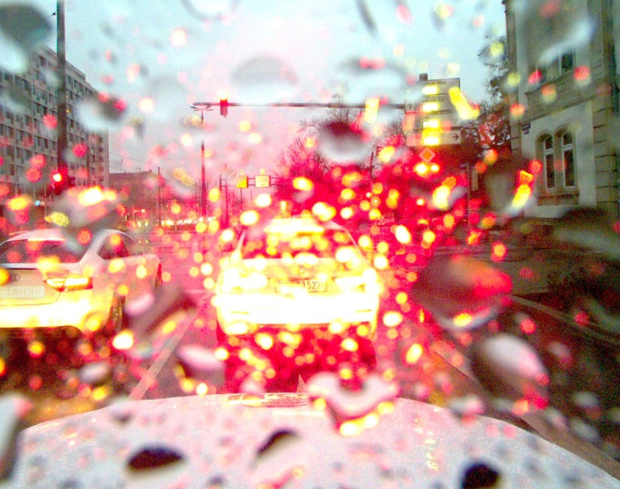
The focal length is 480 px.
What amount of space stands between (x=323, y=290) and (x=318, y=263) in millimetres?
274

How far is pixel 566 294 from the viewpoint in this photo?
303 inches

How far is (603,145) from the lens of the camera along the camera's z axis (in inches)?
561

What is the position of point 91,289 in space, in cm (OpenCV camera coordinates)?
(-247, 49, 522)

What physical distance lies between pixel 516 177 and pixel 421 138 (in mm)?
4779

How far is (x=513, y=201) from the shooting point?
640 inches

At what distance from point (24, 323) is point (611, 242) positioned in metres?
14.7

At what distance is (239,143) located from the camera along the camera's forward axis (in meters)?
67.5

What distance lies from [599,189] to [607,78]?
3000mm

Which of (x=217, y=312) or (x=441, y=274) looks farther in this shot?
(x=441, y=274)

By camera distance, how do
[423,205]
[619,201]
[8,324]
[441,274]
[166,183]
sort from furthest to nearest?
[423,205] → [166,183] → [619,201] → [441,274] → [8,324]

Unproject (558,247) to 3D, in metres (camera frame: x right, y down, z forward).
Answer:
(7.90, 0.02, 16.74)

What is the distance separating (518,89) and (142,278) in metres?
13.6

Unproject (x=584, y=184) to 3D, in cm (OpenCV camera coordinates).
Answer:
(805, -184, 1533)

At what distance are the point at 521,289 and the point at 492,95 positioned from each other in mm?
9002

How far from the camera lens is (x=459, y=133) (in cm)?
1640

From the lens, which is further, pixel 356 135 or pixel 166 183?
pixel 166 183

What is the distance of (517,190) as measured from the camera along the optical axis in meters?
16.2

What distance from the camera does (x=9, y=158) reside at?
67.3 metres

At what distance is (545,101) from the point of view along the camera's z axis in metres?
16.8

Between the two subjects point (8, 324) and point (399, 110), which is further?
point (399, 110)

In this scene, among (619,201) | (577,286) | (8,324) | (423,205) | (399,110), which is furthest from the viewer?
(423,205)

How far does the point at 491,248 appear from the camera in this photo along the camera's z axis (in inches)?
654
